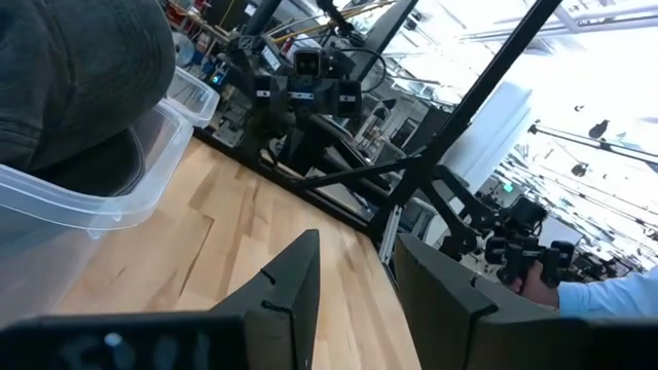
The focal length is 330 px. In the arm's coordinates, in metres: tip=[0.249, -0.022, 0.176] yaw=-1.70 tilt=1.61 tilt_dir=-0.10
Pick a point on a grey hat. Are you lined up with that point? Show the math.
Grey hat: at (87, 49)
Going straight down, the gripper lands: below the picture
Error right in the picture ≈ -0.174 m
Error up in the picture ≈ 0.120 m
Picture right, in the arm's axes = (cos(yaw), sin(yaw)) = (cos(-1.70), sin(-1.70)) = (-0.129, -0.992)
Picture up, in the arm's axes = (-sin(yaw), cos(yaw)) = (0.992, -0.129)
Move = error right × picture right + error up × picture up = -0.174 × (-0.129, -0.992) + 0.120 × (0.992, -0.129) = (0.141, 0.157) m
New position = tip + move = (0.249, -0.022) + (0.141, 0.157) = (0.390, 0.135) m
Distance to move = √(0.141² + 0.157²) = 0.211 m
Lined up (within 0.02 m)? 0.211 ≥ 0.02, so no
